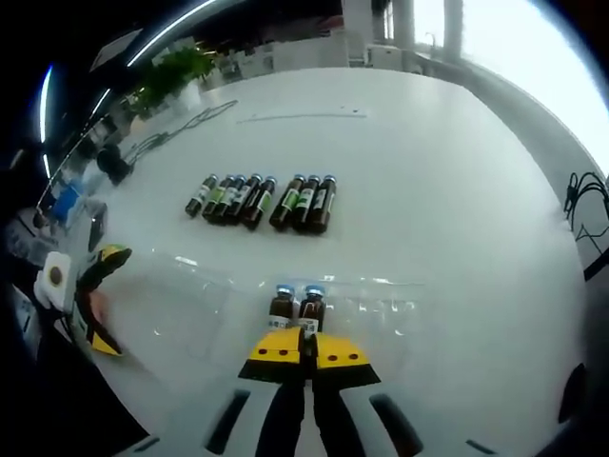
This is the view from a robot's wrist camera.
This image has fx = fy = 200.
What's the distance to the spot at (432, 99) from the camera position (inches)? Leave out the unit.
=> 15.4
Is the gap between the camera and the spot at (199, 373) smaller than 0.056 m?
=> nope
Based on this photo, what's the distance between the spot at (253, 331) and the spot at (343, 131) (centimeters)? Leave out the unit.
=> 30.7
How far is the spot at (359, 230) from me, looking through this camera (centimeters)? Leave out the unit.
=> 19.0
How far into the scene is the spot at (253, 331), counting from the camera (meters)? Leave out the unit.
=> 0.146
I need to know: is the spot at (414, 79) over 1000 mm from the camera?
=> nope
